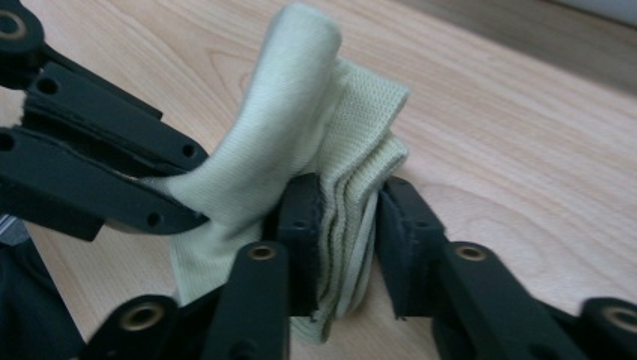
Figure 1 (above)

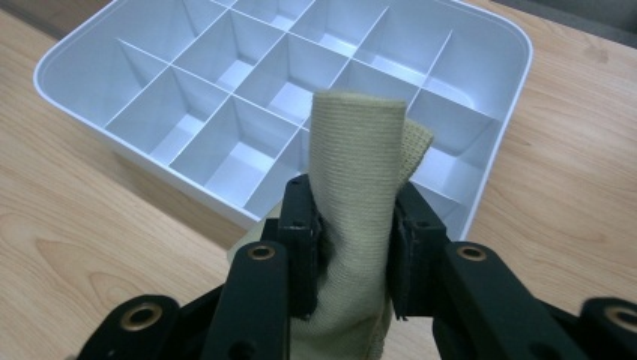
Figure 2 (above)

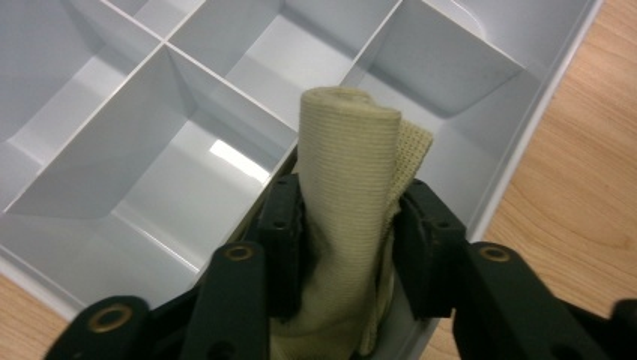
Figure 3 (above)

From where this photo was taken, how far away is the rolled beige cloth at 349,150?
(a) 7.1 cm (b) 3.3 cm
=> a
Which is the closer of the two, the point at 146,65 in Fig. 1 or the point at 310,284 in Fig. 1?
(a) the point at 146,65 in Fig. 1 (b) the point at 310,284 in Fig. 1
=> b
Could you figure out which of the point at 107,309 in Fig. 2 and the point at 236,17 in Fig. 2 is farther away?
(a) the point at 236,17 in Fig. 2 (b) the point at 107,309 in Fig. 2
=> a
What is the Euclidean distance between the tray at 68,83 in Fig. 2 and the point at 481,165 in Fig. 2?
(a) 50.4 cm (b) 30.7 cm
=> b
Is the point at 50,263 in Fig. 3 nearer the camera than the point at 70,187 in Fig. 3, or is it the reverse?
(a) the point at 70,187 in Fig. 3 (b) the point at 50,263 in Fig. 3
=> b
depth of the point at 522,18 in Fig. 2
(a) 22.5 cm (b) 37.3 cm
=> b
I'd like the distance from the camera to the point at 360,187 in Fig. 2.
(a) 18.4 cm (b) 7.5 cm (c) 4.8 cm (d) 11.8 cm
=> b
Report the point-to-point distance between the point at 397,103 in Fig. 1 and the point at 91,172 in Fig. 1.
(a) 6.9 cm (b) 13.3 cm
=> a
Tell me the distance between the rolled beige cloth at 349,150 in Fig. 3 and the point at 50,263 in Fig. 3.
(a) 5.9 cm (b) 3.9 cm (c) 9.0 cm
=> c
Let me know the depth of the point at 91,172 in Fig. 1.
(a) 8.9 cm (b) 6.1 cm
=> b
